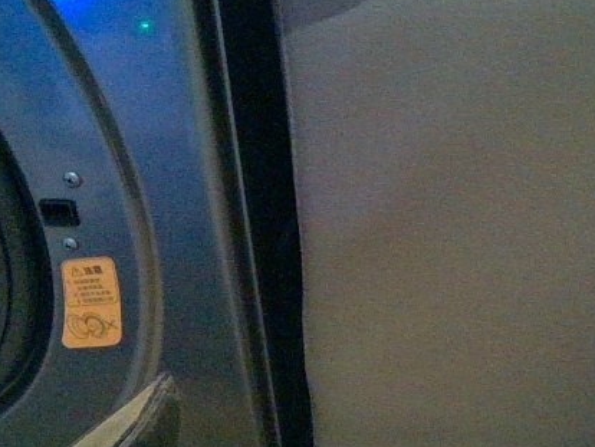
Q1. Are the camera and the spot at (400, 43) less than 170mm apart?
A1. no

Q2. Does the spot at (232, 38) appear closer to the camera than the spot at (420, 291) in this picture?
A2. yes

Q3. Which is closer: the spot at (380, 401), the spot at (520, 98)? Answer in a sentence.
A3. The spot at (520, 98) is closer.

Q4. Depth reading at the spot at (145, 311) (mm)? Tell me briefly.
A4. Estimated at 332mm.

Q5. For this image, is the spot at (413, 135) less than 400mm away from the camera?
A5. yes

